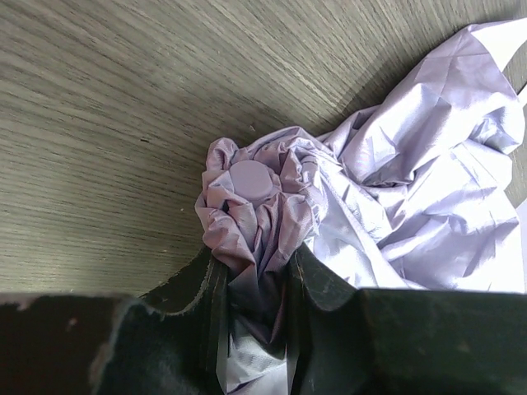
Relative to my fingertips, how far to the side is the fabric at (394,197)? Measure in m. right: 0.078 m
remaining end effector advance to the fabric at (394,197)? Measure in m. 0.036 m
